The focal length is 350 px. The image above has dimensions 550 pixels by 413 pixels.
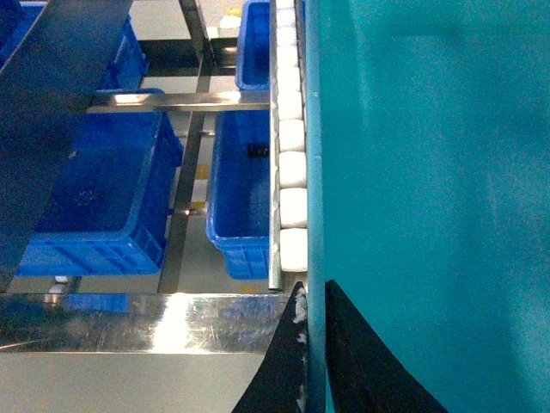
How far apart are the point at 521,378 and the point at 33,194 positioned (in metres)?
0.36

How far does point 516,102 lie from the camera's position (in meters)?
0.21

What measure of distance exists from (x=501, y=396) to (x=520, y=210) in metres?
0.10

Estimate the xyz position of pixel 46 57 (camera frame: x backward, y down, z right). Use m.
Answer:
(-0.309, -0.140, -0.211)

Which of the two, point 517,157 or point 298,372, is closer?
point 298,372

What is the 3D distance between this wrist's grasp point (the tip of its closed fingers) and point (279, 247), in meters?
0.15

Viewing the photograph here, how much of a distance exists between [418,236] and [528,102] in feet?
0.37

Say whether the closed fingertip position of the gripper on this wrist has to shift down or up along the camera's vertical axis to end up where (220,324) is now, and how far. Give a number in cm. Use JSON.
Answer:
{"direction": "down", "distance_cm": 4.6}

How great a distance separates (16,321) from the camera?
0.717ft

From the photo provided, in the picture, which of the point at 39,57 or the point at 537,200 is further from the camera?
the point at 39,57

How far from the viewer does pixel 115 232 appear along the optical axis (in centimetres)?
52.9

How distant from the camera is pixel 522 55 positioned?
21.6 centimetres

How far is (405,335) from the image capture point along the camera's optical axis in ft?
0.56

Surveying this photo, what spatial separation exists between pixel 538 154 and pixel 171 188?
62.8 cm

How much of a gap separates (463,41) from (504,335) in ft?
0.58

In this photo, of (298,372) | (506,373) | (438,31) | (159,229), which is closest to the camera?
(298,372)

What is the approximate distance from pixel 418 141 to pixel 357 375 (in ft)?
0.55

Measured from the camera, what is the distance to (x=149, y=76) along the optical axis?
95.5cm

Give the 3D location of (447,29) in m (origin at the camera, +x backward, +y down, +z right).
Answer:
(-0.225, -0.120, 0.107)

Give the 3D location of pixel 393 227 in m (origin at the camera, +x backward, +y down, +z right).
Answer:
(-0.188, 0.007, 0.059)

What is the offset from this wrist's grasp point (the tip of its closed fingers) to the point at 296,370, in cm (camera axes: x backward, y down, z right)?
(3.3, 0.8, -0.6)

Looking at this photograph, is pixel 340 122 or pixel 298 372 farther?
pixel 340 122

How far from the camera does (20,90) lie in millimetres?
277

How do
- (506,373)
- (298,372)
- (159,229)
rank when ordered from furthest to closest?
1. (159,229)
2. (506,373)
3. (298,372)

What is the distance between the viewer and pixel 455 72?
0.704 ft

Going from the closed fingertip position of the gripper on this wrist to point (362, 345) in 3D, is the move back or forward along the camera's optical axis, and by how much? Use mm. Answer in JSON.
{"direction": "back", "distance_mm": 28}

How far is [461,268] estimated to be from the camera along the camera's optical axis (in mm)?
182
